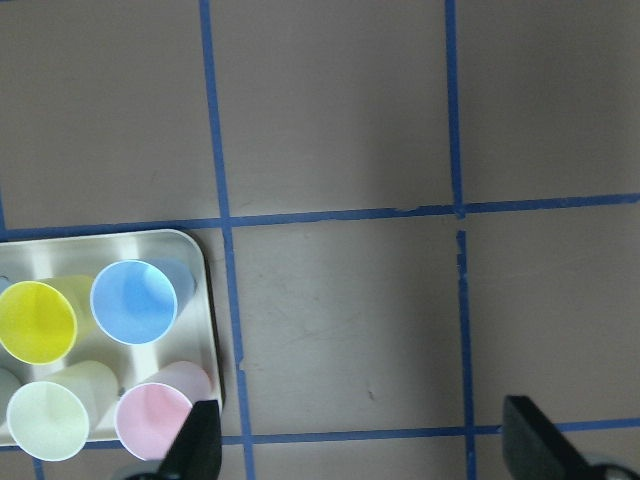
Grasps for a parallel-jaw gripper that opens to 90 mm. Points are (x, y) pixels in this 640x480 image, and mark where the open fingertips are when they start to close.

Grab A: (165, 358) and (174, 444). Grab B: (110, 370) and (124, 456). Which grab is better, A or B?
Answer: A

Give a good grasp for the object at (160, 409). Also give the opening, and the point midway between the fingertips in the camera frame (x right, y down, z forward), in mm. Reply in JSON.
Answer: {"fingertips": [[159, 360], [176, 444]], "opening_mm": 88, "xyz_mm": [-152, 158, 455]}

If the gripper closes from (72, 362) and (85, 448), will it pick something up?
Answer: Yes

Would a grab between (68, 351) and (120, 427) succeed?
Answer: No

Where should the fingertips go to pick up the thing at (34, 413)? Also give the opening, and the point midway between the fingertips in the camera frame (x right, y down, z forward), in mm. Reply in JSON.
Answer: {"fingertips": [[36, 371], [97, 441]], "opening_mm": 90, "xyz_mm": [-248, 160, 449]}

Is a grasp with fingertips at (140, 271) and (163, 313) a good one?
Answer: No

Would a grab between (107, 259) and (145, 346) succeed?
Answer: Yes

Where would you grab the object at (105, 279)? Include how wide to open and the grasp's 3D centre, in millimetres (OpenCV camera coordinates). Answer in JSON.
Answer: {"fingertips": [[127, 251], [176, 332]], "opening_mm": 90, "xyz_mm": [-163, 48, 442]}

